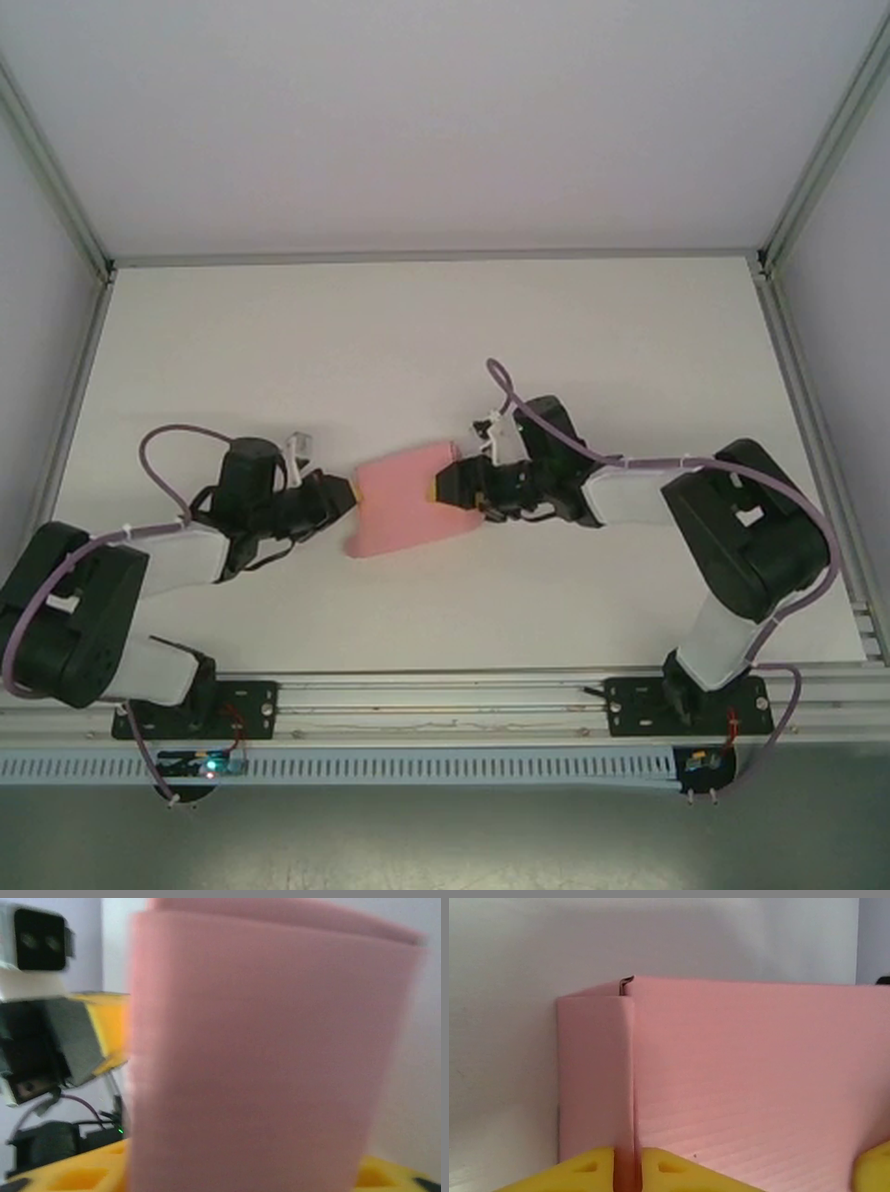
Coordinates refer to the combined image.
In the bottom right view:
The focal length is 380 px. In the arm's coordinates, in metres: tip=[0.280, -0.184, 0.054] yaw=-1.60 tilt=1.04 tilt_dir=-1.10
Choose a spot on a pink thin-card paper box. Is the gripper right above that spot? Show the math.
Pink thin-card paper box: pixel (765, 1085)
Going straight down, the gripper lands at: (525, 1136)
Gap right in the image: about 0.044 m
Gap up in the image: about 0.015 m
Image right, in the arm's axes = (cos(yaw), sin(yaw)) = (cos(-1.60), sin(-1.60)) = (-0.029, -1.000)
Image up, in the arm's axes = (-sin(yaw), cos(yaw)) = (1.000, -0.029)
Move = gap right * image right + gap up * image up = 0.044 * (-0.029, -1.000) + 0.015 * (1.000, -0.029) = (0.014, -0.044) m
New position = tip + move = (0.280, -0.184) + (0.014, -0.044) = (0.294, -0.228) m
Distance to move = sqrt(0.014^2 + (-0.044)^2) = 0.046 m
Lined up (within 0.02 m)? 0.046 >= 0.02, so no
